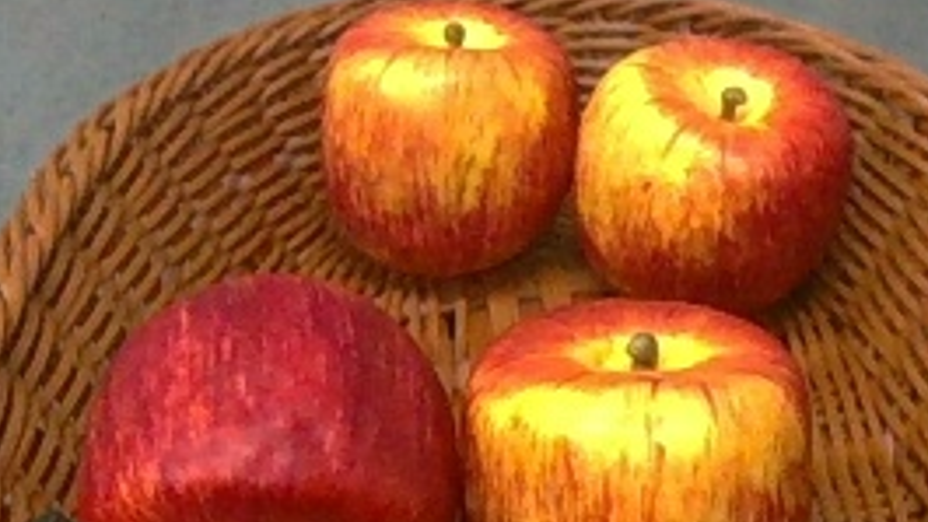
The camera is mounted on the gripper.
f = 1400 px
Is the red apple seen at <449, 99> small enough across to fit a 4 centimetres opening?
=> no
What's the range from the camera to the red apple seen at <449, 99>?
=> 35.7 centimetres.
